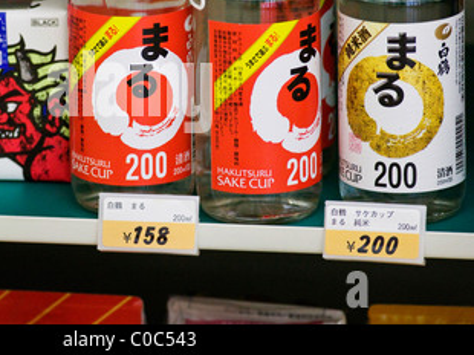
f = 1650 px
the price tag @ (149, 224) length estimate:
0.045 m
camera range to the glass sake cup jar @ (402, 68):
0.747 m
